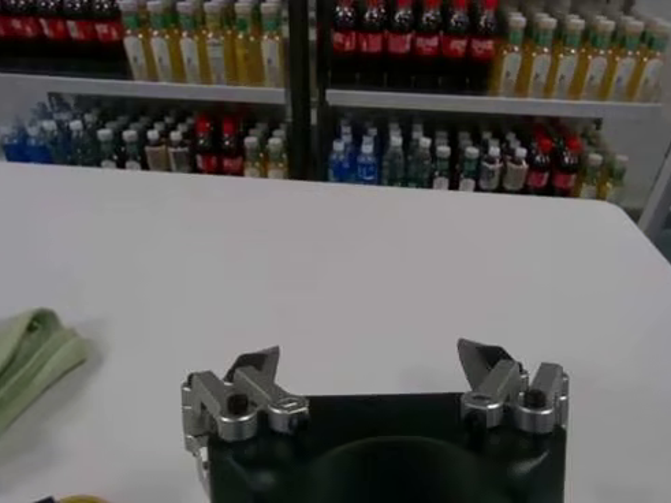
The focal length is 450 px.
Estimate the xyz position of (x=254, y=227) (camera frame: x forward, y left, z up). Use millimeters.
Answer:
(480, 84, 25)

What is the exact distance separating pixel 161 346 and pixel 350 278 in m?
0.165

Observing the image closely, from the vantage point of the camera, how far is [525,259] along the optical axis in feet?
1.430

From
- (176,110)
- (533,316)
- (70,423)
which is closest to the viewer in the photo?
(70,423)

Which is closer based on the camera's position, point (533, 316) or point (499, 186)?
point (533, 316)

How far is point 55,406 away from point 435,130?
1.278 meters

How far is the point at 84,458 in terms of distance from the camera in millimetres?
268

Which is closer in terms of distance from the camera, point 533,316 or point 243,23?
point 533,316

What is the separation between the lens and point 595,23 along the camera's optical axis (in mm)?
1078

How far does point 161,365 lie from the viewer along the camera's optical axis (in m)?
0.326

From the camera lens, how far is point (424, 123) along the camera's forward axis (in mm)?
1412

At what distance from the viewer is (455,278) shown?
41.1 cm

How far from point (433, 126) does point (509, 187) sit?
0.307m

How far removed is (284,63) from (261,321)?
2.994 ft

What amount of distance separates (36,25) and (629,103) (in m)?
1.549

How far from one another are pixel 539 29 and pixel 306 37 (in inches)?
22.46

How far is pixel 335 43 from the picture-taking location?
115.7 cm

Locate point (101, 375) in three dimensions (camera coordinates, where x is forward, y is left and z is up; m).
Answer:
(0.319, 0.161, -0.085)

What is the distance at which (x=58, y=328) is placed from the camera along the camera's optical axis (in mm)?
334

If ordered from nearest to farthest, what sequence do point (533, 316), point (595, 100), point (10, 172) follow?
point (533, 316) → point (10, 172) → point (595, 100)

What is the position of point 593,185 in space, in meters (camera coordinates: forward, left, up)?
(1.243, -0.733, 0.188)

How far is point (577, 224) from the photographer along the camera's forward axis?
0.490 m

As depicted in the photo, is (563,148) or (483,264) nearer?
(483,264)
